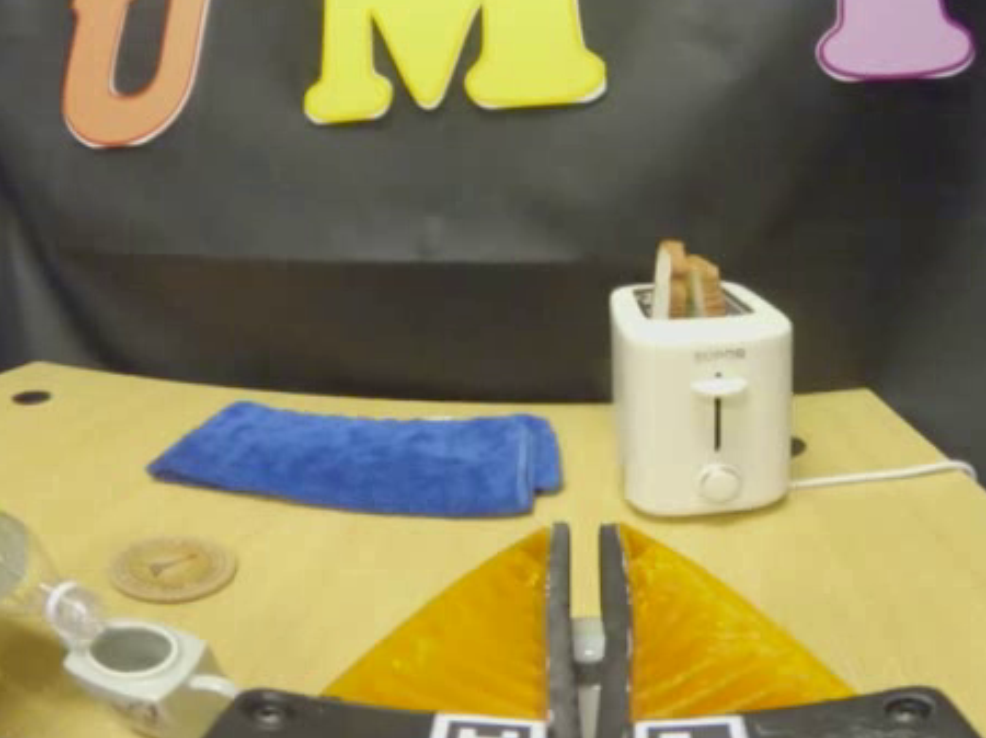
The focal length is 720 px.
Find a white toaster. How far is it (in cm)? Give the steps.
Location: (697, 399)
Edges: (612, 395), (791, 384)
Apparent size = √((791 − 612)² + (395 − 384)²) = 179 px
True size ≈ 12.6 cm
Distance from the camera = focal length × true size ÷ apparent size = 720 × 12.6 ÷ 179 = 50.7 cm
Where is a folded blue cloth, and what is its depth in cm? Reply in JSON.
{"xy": [356, 460], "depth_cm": 61.6}
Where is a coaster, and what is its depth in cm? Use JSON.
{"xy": [172, 568], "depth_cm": 40.7}
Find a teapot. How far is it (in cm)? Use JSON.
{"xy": [141, 666], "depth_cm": 23.0}
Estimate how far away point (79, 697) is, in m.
0.24
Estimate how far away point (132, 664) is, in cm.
22.8
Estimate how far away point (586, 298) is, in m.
0.75
